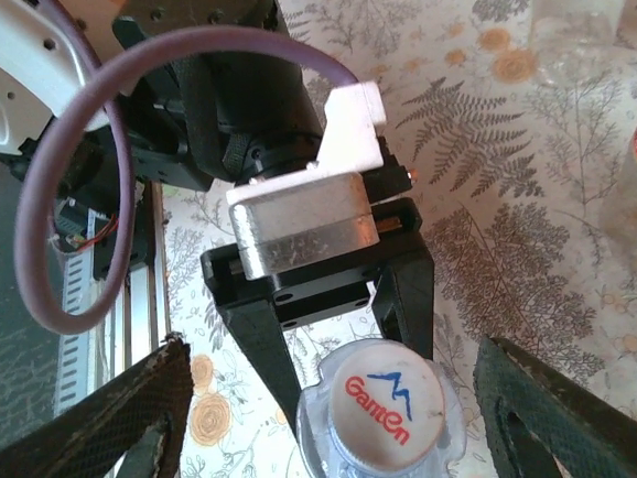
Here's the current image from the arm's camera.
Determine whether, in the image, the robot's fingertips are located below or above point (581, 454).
above
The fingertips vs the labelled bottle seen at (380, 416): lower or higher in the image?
higher
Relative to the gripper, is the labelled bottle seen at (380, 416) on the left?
no
